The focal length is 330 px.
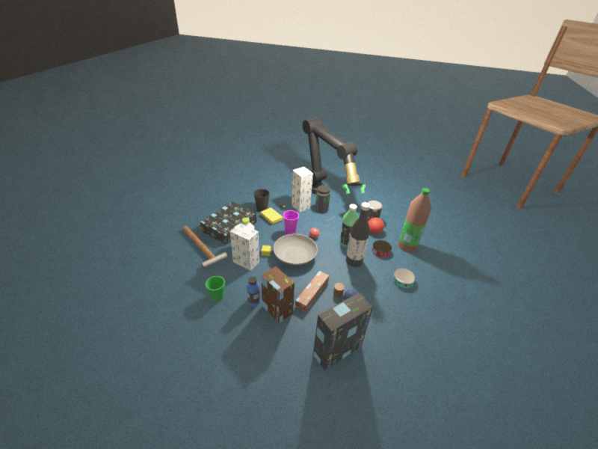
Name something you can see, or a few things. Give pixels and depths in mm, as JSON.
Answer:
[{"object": "can", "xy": [404, 278], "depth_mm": 1354}, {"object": "box", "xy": [312, 291], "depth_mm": 1273}]

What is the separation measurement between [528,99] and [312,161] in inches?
52.26

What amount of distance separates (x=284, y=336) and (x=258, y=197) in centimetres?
73.9

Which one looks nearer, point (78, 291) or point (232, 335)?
point (232, 335)

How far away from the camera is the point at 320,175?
182.1 centimetres

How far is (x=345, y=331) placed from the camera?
99.4 cm

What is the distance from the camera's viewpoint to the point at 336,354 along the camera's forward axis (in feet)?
3.447

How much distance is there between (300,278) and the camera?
54.02 inches

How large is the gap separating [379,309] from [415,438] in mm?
436

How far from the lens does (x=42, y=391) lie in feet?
3.204

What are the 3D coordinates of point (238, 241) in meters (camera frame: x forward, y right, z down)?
(1.329, -0.240, 0.067)

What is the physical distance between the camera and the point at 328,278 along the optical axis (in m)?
1.348

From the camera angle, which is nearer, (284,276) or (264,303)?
(284,276)

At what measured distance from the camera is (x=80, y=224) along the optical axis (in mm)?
1579

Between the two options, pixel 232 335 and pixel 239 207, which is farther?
pixel 239 207

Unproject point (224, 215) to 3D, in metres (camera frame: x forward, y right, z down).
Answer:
(1.585, -0.354, -0.041)

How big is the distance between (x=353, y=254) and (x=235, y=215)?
0.586 metres

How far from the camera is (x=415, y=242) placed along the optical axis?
1492mm
